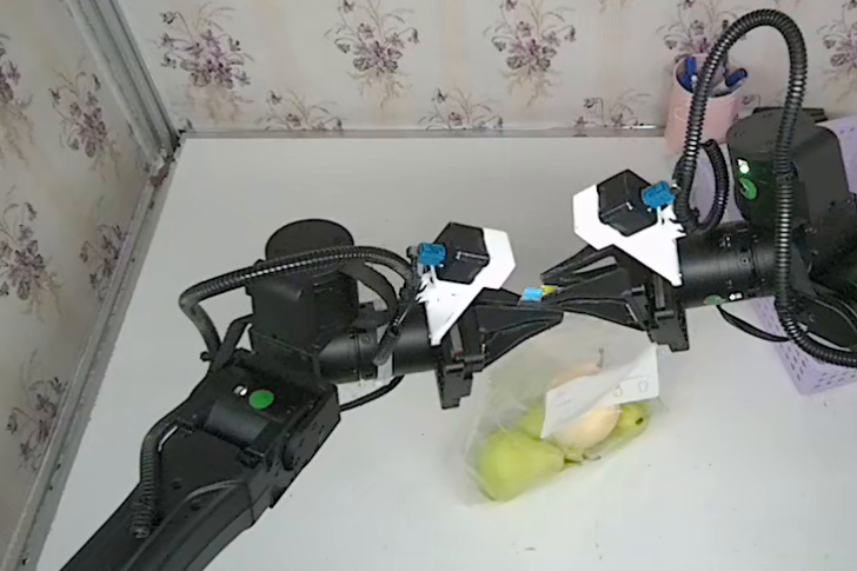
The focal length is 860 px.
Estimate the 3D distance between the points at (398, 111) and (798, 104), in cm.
83.0
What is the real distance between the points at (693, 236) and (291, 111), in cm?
83.0
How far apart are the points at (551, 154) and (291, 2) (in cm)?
40.6
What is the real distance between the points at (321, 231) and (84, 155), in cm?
67.6
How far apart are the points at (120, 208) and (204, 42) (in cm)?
25.0
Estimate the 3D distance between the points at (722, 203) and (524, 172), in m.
0.664
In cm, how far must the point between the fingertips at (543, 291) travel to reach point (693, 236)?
12.8
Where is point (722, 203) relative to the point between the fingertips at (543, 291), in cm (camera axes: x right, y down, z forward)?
12.5, -6.5, -4.2
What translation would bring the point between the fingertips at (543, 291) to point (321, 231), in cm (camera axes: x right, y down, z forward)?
-14.7, -4.6, -6.7
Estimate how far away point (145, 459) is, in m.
0.502
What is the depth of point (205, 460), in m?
0.513
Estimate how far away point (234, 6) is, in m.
1.103
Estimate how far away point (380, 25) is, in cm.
113.7
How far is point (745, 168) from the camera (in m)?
0.548
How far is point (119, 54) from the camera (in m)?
1.120
